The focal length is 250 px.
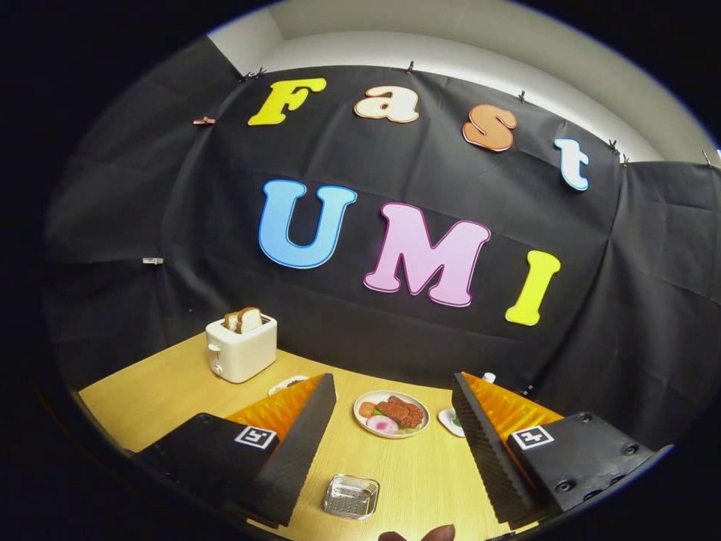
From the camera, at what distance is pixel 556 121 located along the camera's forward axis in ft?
1.706

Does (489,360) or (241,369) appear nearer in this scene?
(241,369)

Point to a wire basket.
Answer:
[351, 496]

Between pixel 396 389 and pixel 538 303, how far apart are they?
0.571 metres

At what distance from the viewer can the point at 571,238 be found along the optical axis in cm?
59.7

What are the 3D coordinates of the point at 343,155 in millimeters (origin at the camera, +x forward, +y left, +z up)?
(674, 64, 397)

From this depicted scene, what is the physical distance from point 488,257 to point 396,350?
447mm

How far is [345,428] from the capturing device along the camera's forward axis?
46.9 cm

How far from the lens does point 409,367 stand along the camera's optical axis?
76.1cm

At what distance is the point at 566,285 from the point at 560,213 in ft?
0.941

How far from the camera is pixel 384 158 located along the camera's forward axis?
657 mm

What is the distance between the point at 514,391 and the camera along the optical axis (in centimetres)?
73.0

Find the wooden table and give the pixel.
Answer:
[161,394]

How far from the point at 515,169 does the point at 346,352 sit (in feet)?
2.905

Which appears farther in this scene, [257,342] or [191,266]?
[191,266]

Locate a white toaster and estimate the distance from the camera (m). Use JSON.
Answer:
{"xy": [240, 347], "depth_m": 0.550}

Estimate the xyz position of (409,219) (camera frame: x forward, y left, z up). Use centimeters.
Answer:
(67.8, -13.6, 16.7)

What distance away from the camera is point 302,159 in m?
0.695

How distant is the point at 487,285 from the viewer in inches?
26.58

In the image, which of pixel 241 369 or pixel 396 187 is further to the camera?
pixel 396 187
